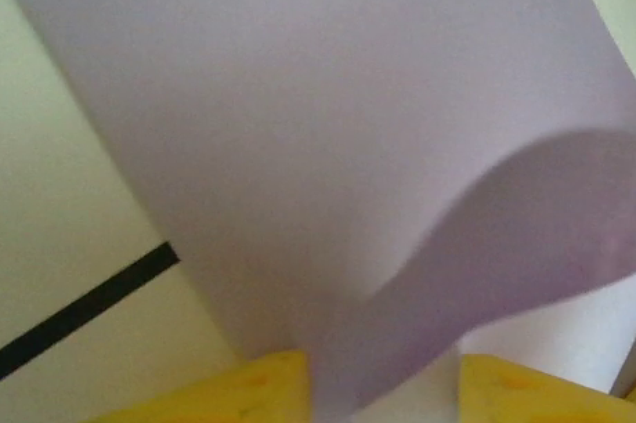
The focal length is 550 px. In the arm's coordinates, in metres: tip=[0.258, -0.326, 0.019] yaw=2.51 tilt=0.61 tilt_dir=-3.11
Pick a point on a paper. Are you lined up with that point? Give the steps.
Paper: at (340, 58)
Going straight down, the gripper lands at: (352, 355)
Error right in the image: about -0.002 m
Error up in the image: about 0.055 m
Image right, in the arm's axes = (cos(yaw), sin(yaw)) = (cos(2.51), sin(2.51)) = (-0.807, 0.590)
Image up, in the arm's axes = (-sin(yaw), cos(yaw)) = (-0.590, -0.807)
Move = error right * image right + error up * image up = -0.002 * (-0.807, 0.590) + 0.055 * (-0.590, -0.807) = (-0.031, -0.046) m
New position = tip + move = (0.258, -0.326) + (-0.031, -0.046) = (0.227, -0.372) m
Length of the move = sqrt((-0.031)^2 + (-0.046)^2) = 0.055 m
Lined up (within 0.02 m)? 0.055 >= 0.02, so no
